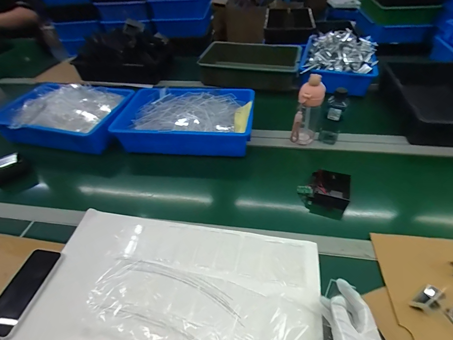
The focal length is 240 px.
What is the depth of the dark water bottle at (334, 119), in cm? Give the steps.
Edges: (343, 87), (324, 143)
Physical size: about 16.9 cm
Size in the image = sqrt((343 - 324)^2 + (143 - 87)^2) = 59 px
Depth = focal length * physical size / size in the image = 240 * 16.9 / 59 = 68.7 cm
